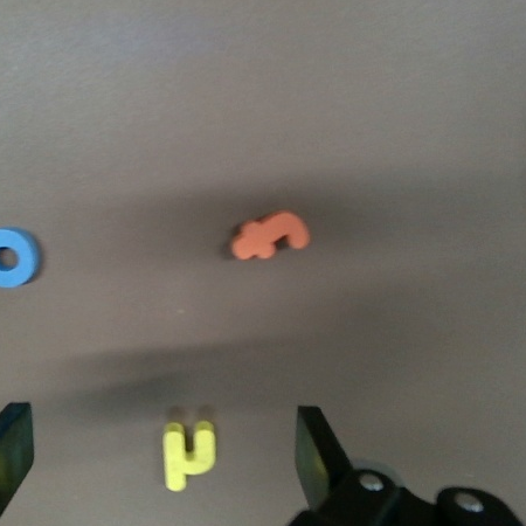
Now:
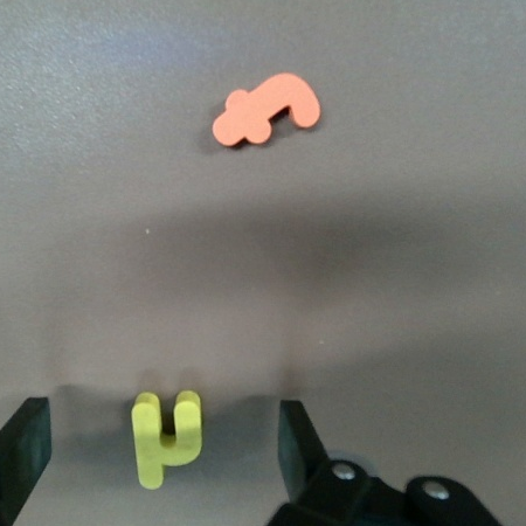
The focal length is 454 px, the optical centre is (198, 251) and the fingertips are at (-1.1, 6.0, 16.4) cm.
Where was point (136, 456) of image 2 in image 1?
[164, 468]
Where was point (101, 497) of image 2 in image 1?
[135, 498]
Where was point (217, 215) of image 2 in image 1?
[234, 303]
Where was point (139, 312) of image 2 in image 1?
[171, 367]
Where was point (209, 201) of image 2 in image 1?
[228, 294]
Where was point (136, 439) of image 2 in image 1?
[165, 456]
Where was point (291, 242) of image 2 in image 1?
[291, 322]
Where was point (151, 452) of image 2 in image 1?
[176, 465]
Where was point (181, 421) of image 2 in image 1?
[200, 443]
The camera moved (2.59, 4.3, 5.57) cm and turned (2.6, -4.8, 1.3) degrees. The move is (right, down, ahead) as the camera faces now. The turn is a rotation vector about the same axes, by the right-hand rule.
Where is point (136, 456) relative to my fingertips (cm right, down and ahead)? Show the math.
Match in image 1: (164, 468)
Lens distortion: small
Corrected for the turn = (164, 468) rotated by (-2.6, 4.8, -1.3) degrees = (207, 494)
Disparity in x = 207 − 136 = 71 px
Pixels from centre = 207 − 198 = 9 px
Depth = (focal length × move right − pixels from centre × move ahead) / disparity = (454 × 2.59 − 9 × 5.57) / 71 = (1175.86 − 50.13) / 71 = 1125.73 / 71 = 15.9 cm
Right of the camera = (x − centre x) × depth / focal length = (136 − 198) × 15.9 / 454 = -2.2 cm
Down from the camera = (y − centre y) × depth / focal length = (456 − 251) × 15.9 / 454 = 7.2 cm
Offset = (right, down, depth) − fingertips = (-2.2, 7.2, 15.9) − (-1.1, 6.0, 16.4) = (-1.1, 1.2, -0.5) cm
Would closing now pinch that exact spot? maybe
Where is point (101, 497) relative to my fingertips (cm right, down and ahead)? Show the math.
Match in image 1: (135, 498)
Lens distortion: small
Corrected for the turn = (135, 498) rotated by (-2.6, 4.8, -1.3) degrees = (178, 524)
Disparity in x = 178 − 101 = 77 px
Pixels from centre = 178 − 198 = -20 px
Depth = (focal length × move right − pixels from centre × move ahead) / disparity = (454 × 2.59 − (-20) × 5.57) / 77 = (1175.86 − (-111.4)) / 77 = 1287.26 / 77 = 16.7 cm
Right of the camera = (x − centre x) × depth / focal length = (101 − 198) × 16.7 / 454 = -3.6 cm
Down from the camera = (y − centre y) × depth / focal length = (497 − 251) × 16.7 / 454 = 9.0 cm
Offset = (right, down, depth) − fingertips = (-3.6, 9.0, 16.7) − (-1.1, 6.0, 16.4) = (-2.5, 3.0, 0.3) cm
Would closing now pinch that exact spot? no
